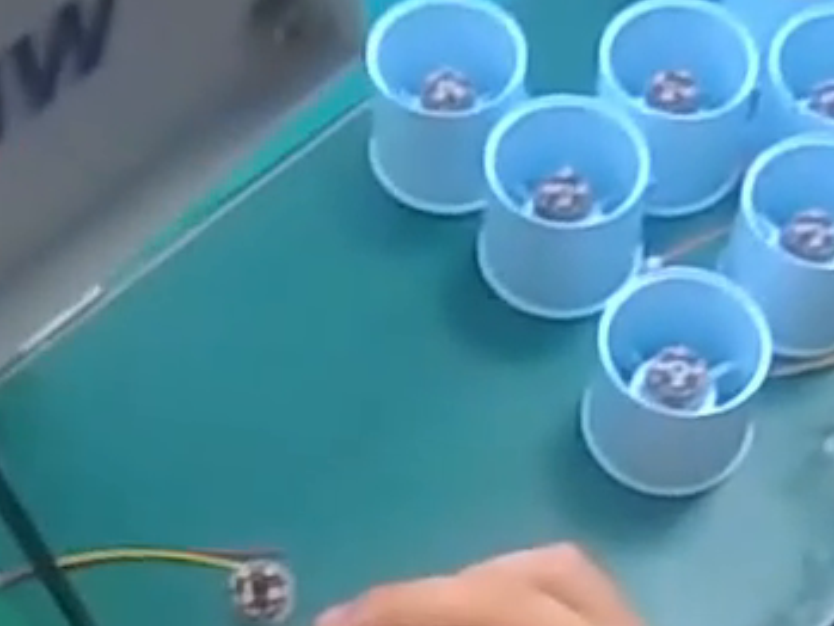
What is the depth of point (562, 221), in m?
0.497
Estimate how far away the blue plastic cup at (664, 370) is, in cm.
49.3
